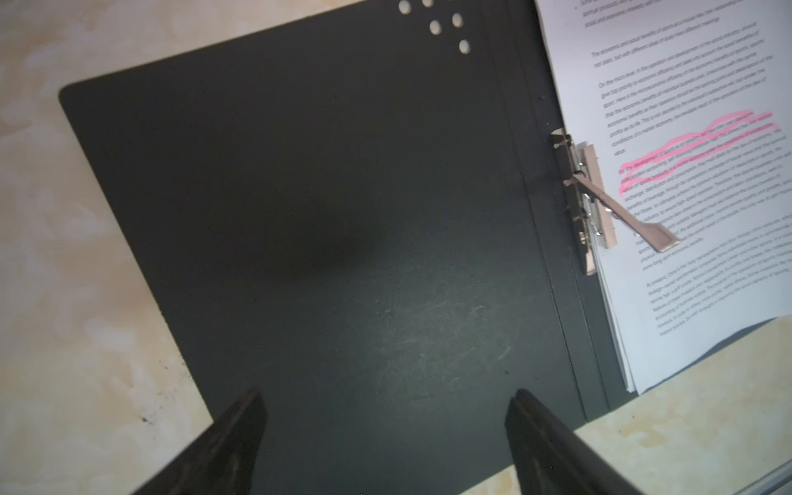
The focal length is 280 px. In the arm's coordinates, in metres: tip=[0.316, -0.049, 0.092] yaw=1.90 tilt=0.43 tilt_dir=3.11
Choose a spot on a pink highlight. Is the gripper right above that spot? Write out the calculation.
Pink highlight: pixel (664, 155)
Where the gripper would land: (363, 324)
Offset right in the picture ≈ 0.222 m
Offset up in the picture ≈ 0.106 m
Picture right, in the arm's axes = (cos(yaw), sin(yaw)) = (cos(1.90), sin(1.90)) = (-0.323, 0.946)
Picture up, in the arm's axes = (-sin(yaw), cos(yaw)) = (-0.946, -0.323)
Move = offset right * picture right + offset up * picture up = 0.222 * (-0.323, 0.946) + 0.106 * (-0.946, -0.323) = (-0.172, 0.176) m
New position = tip + move = (0.316, -0.049) + (-0.172, 0.176) = (0.144, 0.127) m
Distance to move = sqrt((-0.172)^2 + 0.176^2) = 0.246 m
Lined up (within 0.02 m)? 0.246 >= 0.02, so no
